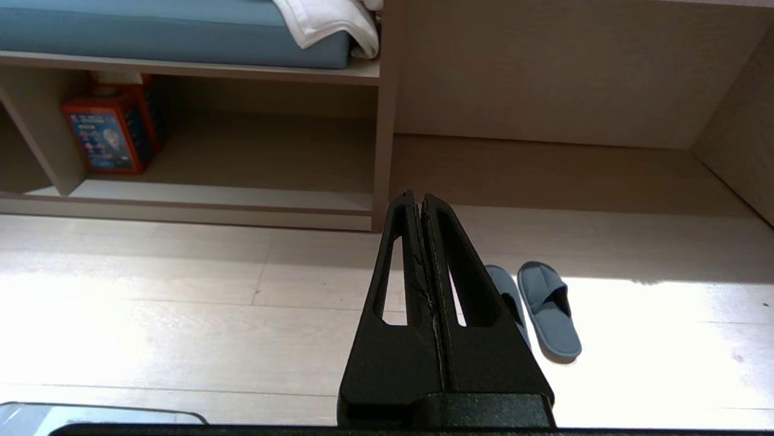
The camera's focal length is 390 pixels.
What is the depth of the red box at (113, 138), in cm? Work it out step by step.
Real size: about 22.4 cm
Endpoints: (93, 89), (127, 173)
Apparent size = sqrt((127 - 93)^2 + (173 - 89)^2) = 91 px
Distance from the camera = focal length * real size / apparent size = 390 * 22.4 / 91 = 96.0 cm
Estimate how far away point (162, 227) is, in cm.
102.5
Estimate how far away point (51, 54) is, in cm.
77.2
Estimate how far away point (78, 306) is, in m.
0.832
